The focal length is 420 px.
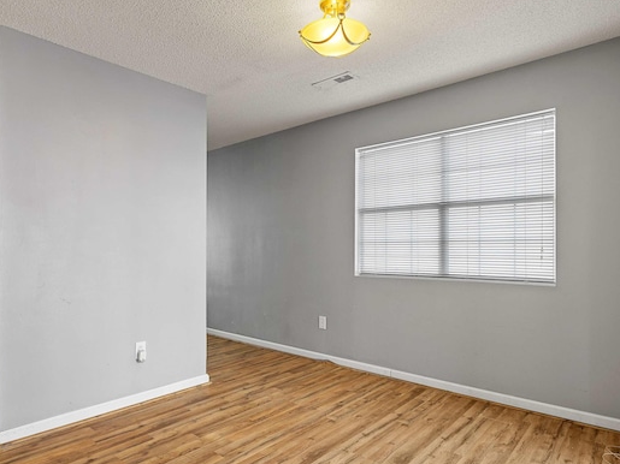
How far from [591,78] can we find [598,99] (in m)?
0.15

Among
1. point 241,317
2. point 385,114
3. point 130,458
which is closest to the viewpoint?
point 130,458

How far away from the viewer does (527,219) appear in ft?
10.8

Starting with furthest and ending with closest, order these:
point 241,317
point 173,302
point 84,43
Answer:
point 241,317 → point 173,302 → point 84,43

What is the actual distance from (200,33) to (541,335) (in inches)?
125

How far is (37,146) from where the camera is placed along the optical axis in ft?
8.72

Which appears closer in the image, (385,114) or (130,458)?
(130,458)

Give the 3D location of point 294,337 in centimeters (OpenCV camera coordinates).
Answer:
(-18, 120, 478)

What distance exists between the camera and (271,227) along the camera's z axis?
16.7ft

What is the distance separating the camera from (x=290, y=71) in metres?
3.33

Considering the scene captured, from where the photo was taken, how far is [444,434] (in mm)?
2760

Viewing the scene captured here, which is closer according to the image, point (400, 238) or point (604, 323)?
point (604, 323)

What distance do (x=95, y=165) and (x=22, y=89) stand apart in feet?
2.09

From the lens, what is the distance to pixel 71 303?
2.79m

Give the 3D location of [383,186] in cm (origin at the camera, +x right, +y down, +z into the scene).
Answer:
(71, -44, 415)

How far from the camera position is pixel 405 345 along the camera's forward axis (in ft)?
12.7

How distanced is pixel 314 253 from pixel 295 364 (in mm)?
1200

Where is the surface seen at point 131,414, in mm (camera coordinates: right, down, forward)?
(-1286, 1316, 2938)

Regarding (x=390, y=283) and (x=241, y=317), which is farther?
(x=241, y=317)

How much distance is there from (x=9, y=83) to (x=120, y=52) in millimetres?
746

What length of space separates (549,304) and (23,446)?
11.8 ft

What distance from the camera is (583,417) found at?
2.95 metres

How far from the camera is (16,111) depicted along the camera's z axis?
257cm
